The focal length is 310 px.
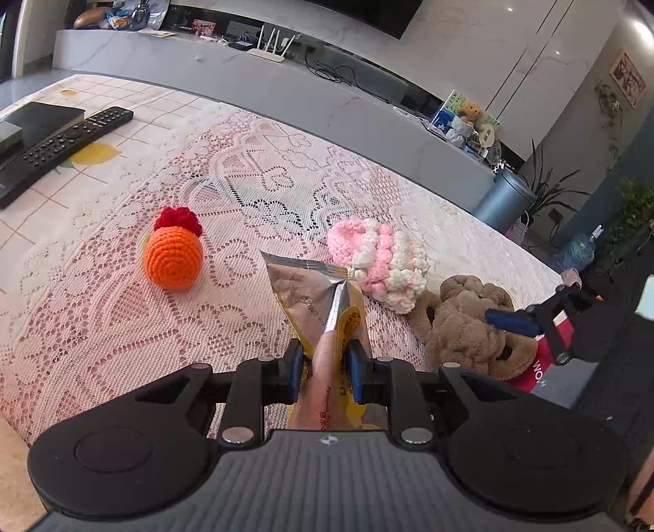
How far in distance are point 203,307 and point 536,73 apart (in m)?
2.16

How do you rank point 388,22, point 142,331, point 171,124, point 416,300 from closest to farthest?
point 142,331 < point 416,300 < point 171,124 < point 388,22

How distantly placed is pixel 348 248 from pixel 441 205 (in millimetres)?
317

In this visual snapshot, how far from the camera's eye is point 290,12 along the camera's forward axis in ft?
4.03

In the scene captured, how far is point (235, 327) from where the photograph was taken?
0.20 metres

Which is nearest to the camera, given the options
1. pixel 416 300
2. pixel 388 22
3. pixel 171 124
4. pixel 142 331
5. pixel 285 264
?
pixel 285 264

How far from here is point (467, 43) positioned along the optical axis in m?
1.24

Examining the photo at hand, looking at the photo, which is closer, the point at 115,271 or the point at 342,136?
the point at 115,271

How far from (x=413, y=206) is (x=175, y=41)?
1.65 metres

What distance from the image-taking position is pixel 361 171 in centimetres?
44.4

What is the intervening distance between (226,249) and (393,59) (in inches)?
67.93

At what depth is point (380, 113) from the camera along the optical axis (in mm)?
1423

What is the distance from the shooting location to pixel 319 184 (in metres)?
0.35

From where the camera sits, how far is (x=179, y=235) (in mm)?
175

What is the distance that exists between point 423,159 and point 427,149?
0.203 feet

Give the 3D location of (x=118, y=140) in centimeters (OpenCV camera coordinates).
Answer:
(-24.3, -15.5, 26.8)

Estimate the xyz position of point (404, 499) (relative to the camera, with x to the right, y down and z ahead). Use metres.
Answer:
(0.014, 0.041, 0.044)

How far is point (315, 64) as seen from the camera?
4.744 feet

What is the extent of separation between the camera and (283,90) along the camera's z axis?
53.78 inches

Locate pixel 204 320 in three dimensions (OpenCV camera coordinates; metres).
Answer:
(-0.081, 0.031, 0.189)

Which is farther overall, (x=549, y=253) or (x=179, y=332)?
(x=549, y=253)

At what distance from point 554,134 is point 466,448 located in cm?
233.4
